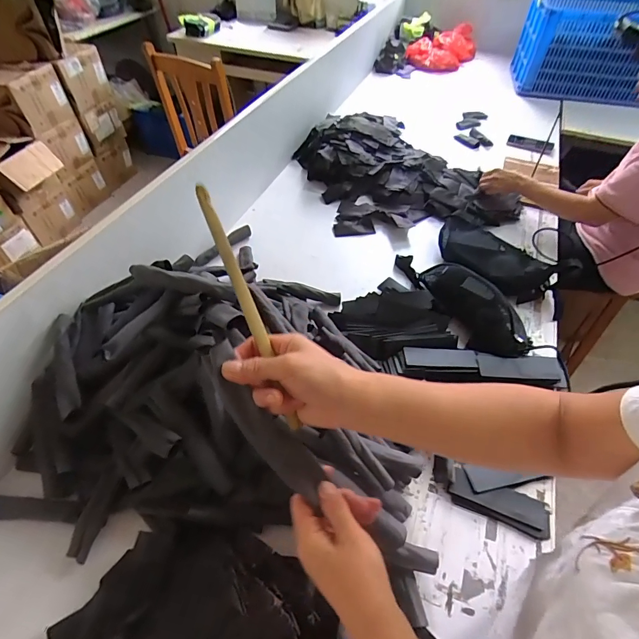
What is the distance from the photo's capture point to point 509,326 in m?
0.83

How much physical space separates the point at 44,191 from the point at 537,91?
2496 mm

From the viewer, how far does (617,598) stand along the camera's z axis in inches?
8.82

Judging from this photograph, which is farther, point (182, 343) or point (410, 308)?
point (410, 308)

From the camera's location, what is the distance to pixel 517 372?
779 millimetres

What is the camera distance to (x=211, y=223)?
39.6cm

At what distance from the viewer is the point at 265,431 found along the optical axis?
1.197 feet

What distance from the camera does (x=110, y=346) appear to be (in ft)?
1.76

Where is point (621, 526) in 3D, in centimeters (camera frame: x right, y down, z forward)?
(19.1, 13.1, 24.5)

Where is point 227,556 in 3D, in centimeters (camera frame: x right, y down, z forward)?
(-12.6, 32.3, 52.8)

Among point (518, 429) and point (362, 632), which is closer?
point (362, 632)

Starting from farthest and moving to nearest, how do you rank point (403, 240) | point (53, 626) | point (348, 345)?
point (403, 240) > point (348, 345) > point (53, 626)

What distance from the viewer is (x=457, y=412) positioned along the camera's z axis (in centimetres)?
36.5

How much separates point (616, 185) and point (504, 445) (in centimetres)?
92.9

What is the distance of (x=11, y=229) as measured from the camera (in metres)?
1.96

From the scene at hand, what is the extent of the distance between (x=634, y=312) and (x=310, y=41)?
220.4cm

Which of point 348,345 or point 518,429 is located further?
point 348,345

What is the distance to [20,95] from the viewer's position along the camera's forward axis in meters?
1.82

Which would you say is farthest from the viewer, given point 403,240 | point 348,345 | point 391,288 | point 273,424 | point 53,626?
point 403,240

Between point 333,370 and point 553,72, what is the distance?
1.95 metres

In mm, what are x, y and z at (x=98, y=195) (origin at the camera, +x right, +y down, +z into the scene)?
(-1386, -775, 2429)

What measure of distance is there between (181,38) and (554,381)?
2444mm

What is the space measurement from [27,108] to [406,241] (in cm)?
199.9
